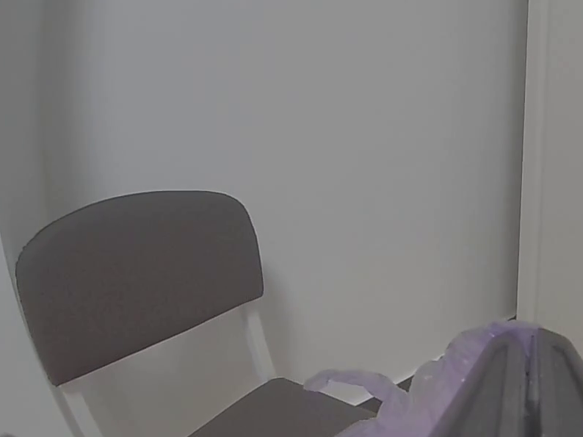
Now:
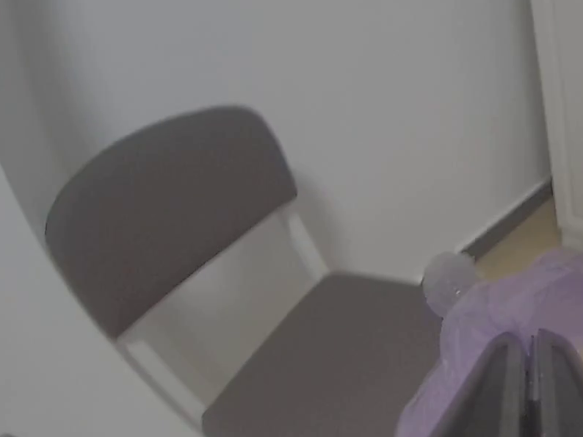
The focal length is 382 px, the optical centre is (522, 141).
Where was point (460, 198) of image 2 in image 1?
[420, 323]
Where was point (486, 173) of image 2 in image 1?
[451, 302]
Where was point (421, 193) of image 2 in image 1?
[382, 311]
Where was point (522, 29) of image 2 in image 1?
[510, 166]
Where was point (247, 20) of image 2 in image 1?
[254, 110]
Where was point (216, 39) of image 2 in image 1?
[221, 120]
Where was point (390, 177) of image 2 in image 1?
[355, 290]
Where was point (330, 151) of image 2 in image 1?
[302, 253]
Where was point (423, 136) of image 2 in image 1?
[395, 255]
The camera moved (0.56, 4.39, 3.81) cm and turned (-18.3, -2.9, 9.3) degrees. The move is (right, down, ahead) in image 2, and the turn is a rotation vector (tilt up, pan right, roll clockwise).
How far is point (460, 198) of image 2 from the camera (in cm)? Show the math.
Same point in image 1: (420, 323)
Lens distortion: too large to triangulate
Estimated depth ≈ 116.9 cm
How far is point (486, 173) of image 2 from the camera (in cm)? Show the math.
Same point in image 1: (451, 302)
Lens distortion: too large to triangulate
Estimated depth ≈ 125.1 cm
